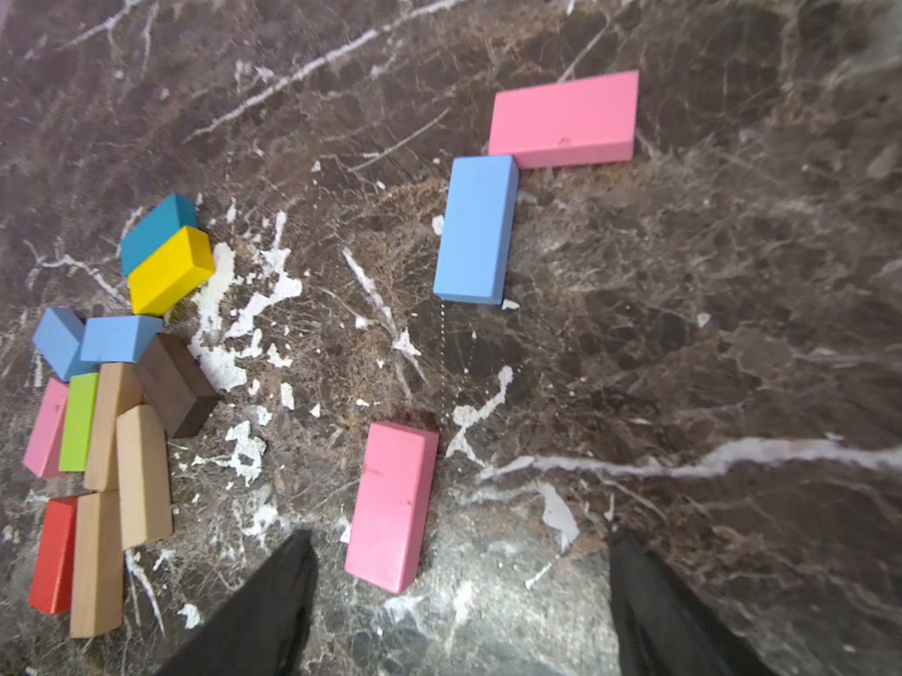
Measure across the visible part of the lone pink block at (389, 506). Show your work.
Real size ≈ 3.2 cm
Edge pixels: (356, 501), (427, 513)
Size in the image = √((427 − 356)² + (513 − 501)²) = 72 px
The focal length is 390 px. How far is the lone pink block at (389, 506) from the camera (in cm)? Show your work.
Distance = focal length × real size ÷ size in the image = 390 × 3.2 ÷ 72 = 17.3 cm
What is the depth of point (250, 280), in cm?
24.4
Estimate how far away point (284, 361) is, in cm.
22.3
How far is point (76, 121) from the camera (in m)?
0.366
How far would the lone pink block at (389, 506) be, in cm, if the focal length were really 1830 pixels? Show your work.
Distance = focal length × real size ÷ size in the image = 1830 × 3.2 ÷ 72 = 81.3 cm
